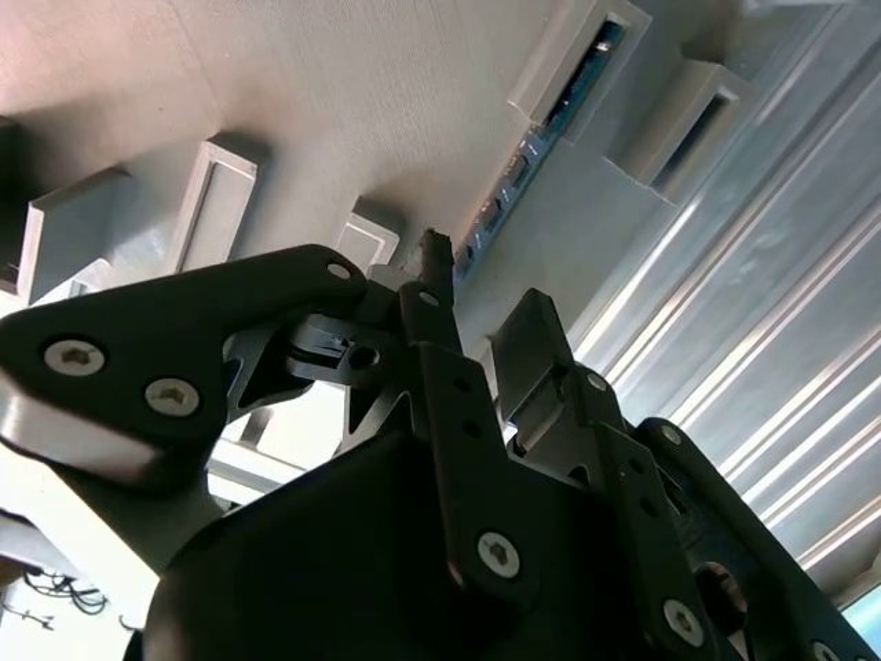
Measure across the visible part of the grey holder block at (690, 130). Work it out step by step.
Real size ≈ 2.2 cm
Endpoints: (658, 106), (718, 152)
Size in pixels = √((718 - 658)² + (152 - 106)²) = 76 px
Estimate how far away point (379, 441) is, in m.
0.084
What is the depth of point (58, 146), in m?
0.171
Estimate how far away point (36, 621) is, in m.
1.470
